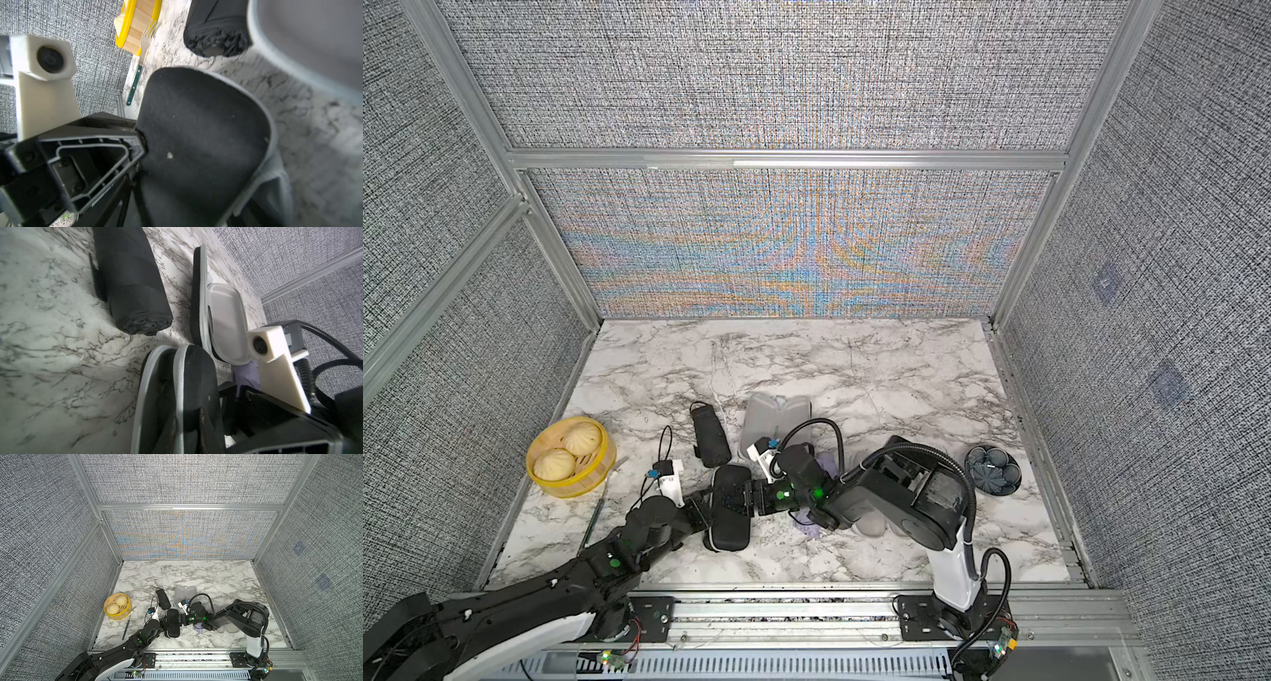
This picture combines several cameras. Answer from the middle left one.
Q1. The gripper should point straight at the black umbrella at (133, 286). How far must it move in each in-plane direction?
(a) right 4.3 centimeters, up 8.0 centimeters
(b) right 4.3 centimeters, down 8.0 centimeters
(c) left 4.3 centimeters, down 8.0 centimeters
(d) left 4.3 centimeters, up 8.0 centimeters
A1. d

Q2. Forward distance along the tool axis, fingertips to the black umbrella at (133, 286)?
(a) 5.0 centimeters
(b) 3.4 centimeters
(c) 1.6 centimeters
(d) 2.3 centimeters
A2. a

